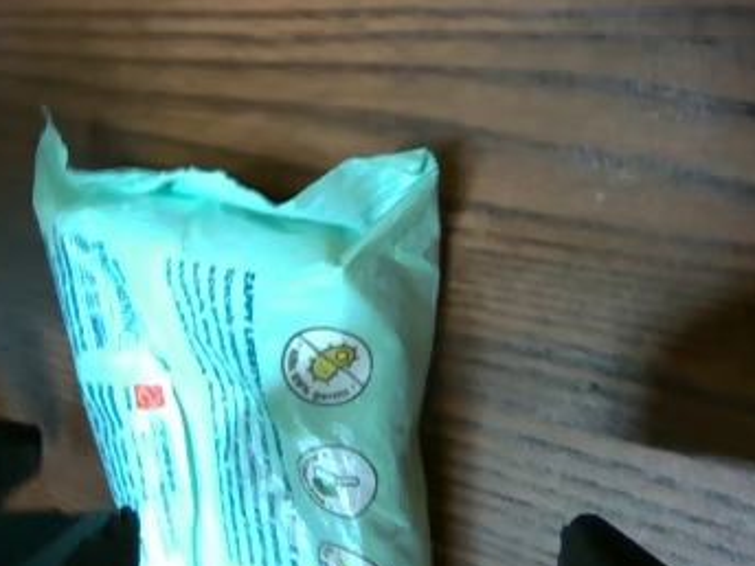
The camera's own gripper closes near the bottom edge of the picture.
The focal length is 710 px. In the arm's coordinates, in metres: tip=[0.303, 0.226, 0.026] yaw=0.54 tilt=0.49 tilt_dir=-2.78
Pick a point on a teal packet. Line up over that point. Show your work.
Teal packet: at (251, 303)
Where the gripper would land: (426, 454)
Gap right in the image ≈ -0.026 m
Gap up in the image ≈ 0.025 m
Image right, in the arm's axes = (cos(yaw), sin(yaw)) = (cos(0.54), sin(0.54)) = (0.858, 0.514)
Image up, in the arm's axes = (-sin(yaw), cos(yaw)) = (-0.514, 0.858)
Move = gap right × image right + gap up × image up = -0.026 × (0.858, 0.514) + 0.025 × (-0.514, 0.858) = (-0.035, 0.008) m
New position = tip + move = (0.303, 0.226) + (-0.035, 0.008) = (0.268, 0.234) m
Length of the move = √((-0.035)² + 0.008²) = 0.036 m
Lined up before moving (within 0.02 m)? 0.036 ≥ 0.02, so no
